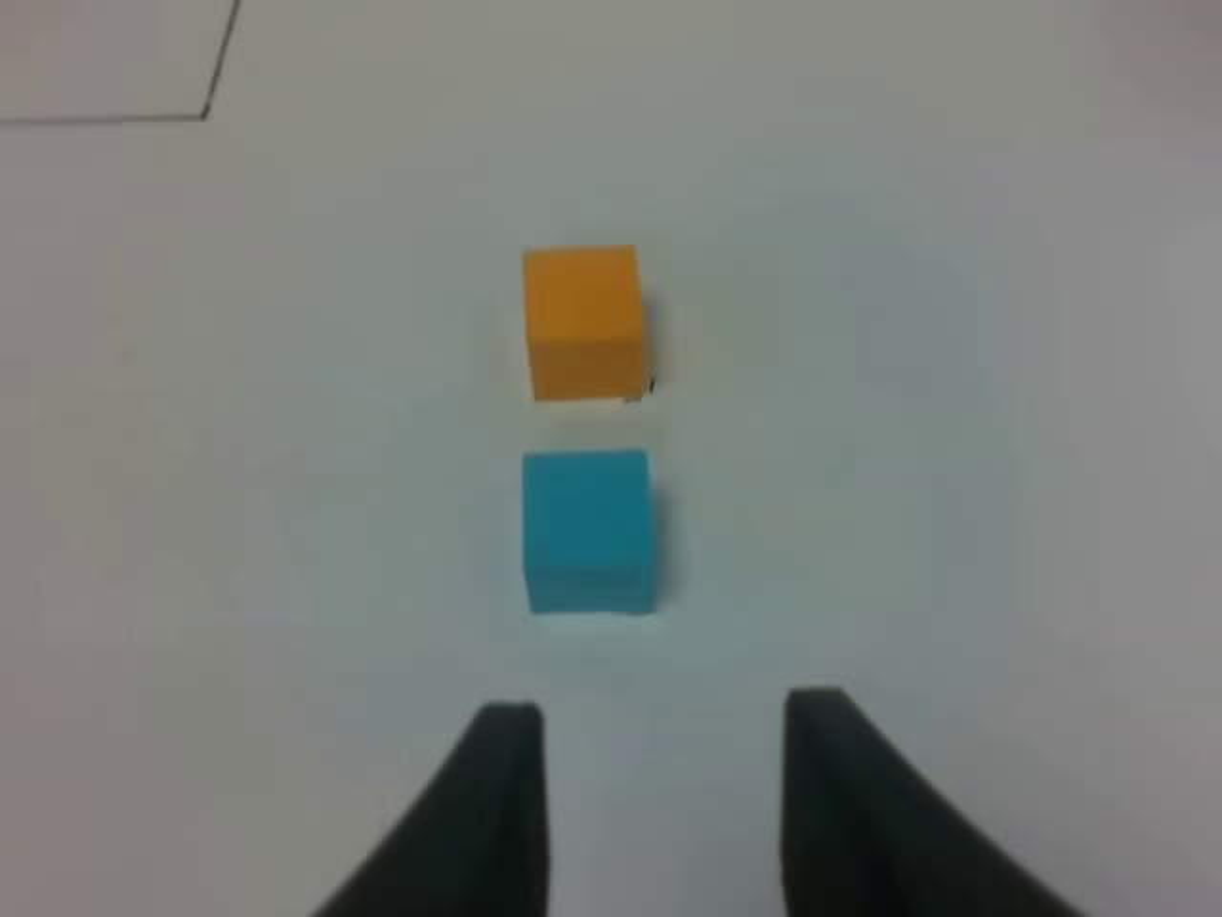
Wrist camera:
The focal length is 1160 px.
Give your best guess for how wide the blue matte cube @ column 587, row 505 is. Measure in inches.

About 1.6 inches

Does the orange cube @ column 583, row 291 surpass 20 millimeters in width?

Yes

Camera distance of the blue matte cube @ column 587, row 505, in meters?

About 0.363 meters

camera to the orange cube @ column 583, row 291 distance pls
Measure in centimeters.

About 40.6 centimeters

